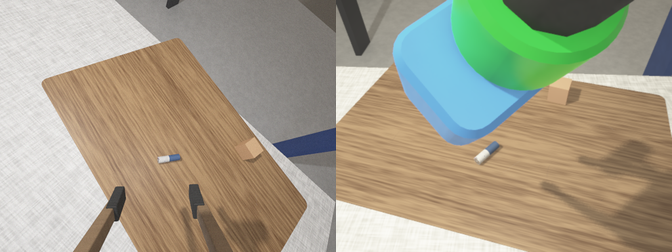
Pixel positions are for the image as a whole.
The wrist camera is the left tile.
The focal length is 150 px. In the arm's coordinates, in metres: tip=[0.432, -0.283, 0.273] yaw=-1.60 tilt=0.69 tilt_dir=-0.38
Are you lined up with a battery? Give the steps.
Battery: at (169, 158)
Where the gripper would land if it went straight down: (137, 186)
Error right in the picture ≈ 0.063 m
Error up in the picture ≈ 0.054 m
Picture right, in the arm's axes = (cos(yaw), sin(yaw)) = (cos(-1.60), sin(-1.60)) = (-0.029, -1.000)
Picture up, in the arm's axes = (-sin(yaw), cos(yaw)) = (1.000, -0.029)
Move = error right · picture right + error up · picture up = 0.063 · (-0.029, -1.000) + 0.054 · (1.000, -0.029) = (0.052, -0.065) m
Goal = tip + move = (0.432, -0.283) + (0.052, -0.065) = (0.484, -0.348) m
Length of the move = √(0.052² + (-0.065)²) = 0.083 m
Lined up (within 0.02 m)? 0.083 ≥ 0.02, so no
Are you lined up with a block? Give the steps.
Block: at (249, 148)
Where the gripper would land if it went straight down: (137, 186)
Error right in the picture ≈ 0.260 m
Error up in the picture ≈ 0.076 m
Picture right, in the arm's axes = (cos(yaw), sin(yaw)) = (cos(-1.60), sin(-1.60)) = (-0.029, -1.000)
Picture up, in the arm's axes = (-sin(yaw), cos(yaw)) = (1.000, -0.029)
Move = error right · picture right + error up · picture up = 0.260 · (-0.029, -1.000) + 0.076 · (1.000, -0.029) = (0.068, -0.262) m
Goal = tip + move = (0.432, -0.283) + (0.068, -0.262) = (0.500, -0.545) m
Length of the move = √(0.068² + (-0.262)²) = 0.271 m
Lined up (within 0.02 m)? 0.271 ≥ 0.02, so no
